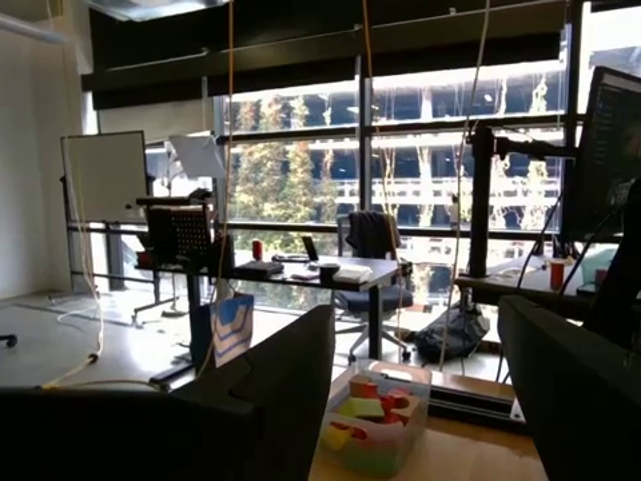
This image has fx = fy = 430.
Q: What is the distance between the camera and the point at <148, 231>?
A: About 2.73 meters
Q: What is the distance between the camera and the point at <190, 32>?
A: About 4.09 meters
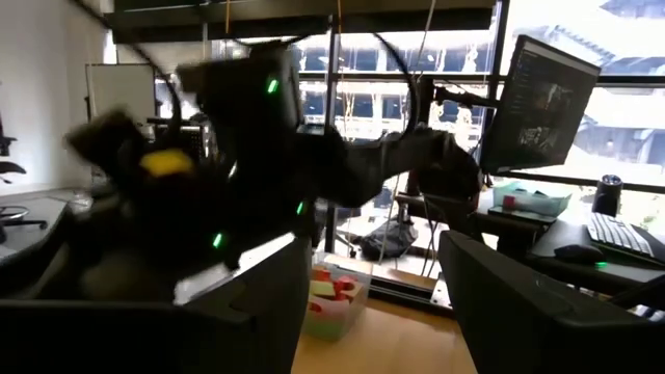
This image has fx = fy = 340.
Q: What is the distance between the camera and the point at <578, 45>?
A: About 2.83 meters
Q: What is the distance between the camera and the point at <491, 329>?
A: About 0.08 meters
